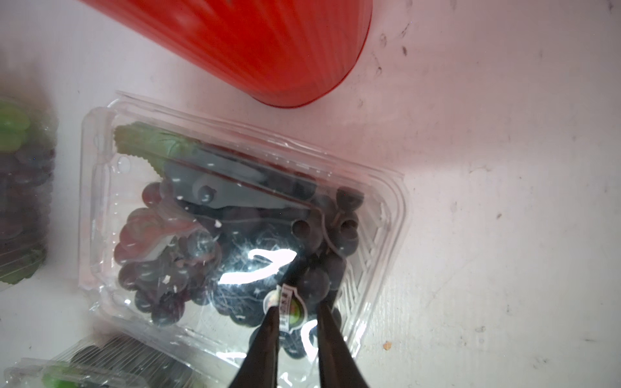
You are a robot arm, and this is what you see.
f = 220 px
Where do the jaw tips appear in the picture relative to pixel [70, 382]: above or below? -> In the picture, the jaw tips are above pixel [70, 382].
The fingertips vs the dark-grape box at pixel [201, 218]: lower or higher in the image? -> In the image, the fingertips appear lower than the dark-grape box at pixel [201, 218].
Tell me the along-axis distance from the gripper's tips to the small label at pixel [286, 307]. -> 1.0 centimeters in the pointing direction.
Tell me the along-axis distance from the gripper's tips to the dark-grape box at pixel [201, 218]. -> 3.5 centimeters in the pointing direction.
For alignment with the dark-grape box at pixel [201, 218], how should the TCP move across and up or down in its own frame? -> To line the gripper up with the dark-grape box at pixel [201, 218] in its own frame, it should move 5.3 centimeters to the left and 2.5 centimeters up.
